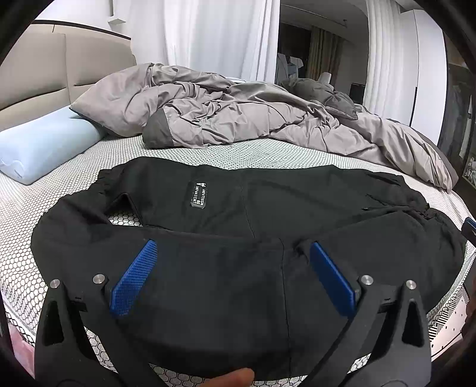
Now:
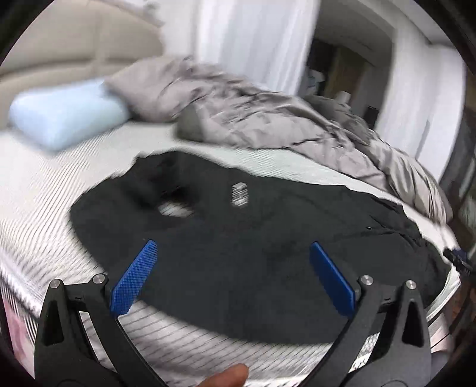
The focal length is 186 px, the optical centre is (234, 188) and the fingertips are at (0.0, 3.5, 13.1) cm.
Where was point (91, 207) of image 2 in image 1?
[44, 228]
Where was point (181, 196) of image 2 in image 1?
[128, 205]
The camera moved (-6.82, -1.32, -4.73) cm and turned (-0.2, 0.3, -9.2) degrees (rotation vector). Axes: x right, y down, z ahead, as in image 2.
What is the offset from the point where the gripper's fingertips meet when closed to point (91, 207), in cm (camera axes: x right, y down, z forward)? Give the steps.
In image 1: (44, 228)
Lens distortion: too large to triangulate
Depth by eye: about 18.6 cm
Right of the camera: about -18.5 cm
Down from the camera: about 2.4 cm
From the fingertips = (right, down, depth) - fingertips = (-18.5, 2.4, 18.6) - (0.0, 3.5, 13.1) = (-18.5, -1.1, 5.5) cm
Between the fingers? no
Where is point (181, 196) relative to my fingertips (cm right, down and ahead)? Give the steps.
In image 1: (128, 205)
Lens distortion: too large to triangulate
Depth by eye: about 28.9 cm
Right of the camera: about -8.4 cm
Down from the camera: about 1.2 cm
From the fingertips = (right, down, depth) - fingertips = (-8.4, 1.2, 28.9) - (0.0, 3.5, 13.1) = (-8.4, -2.3, 15.8) cm
Between the fingers? no
